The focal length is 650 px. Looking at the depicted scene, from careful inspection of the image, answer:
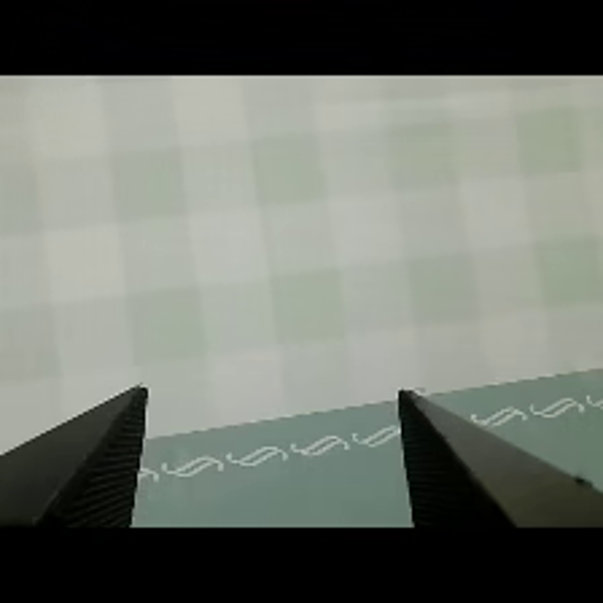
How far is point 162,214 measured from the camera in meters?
0.353

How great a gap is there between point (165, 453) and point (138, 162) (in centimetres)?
15.8

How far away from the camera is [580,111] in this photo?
0.385 meters

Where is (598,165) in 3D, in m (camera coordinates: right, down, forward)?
(0.189, -0.087, 0.384)

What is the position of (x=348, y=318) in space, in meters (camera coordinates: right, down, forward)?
(0.038, 0.004, 0.360)

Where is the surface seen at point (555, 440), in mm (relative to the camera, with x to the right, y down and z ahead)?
(157, 73, 368)

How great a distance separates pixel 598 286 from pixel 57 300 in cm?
30.7

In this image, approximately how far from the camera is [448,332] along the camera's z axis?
14.41 inches

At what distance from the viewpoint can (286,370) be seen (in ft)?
1.163

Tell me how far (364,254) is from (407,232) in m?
0.028

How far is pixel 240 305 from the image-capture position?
0.354 m

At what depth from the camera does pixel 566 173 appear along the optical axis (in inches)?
15.01

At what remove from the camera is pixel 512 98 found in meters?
0.381

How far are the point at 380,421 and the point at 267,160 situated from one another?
6.24 inches

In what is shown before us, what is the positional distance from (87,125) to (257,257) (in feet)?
0.383

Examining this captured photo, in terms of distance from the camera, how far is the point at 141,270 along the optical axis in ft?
1.147

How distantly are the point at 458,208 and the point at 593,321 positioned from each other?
10.3 centimetres

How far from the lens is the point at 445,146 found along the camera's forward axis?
0.374 m
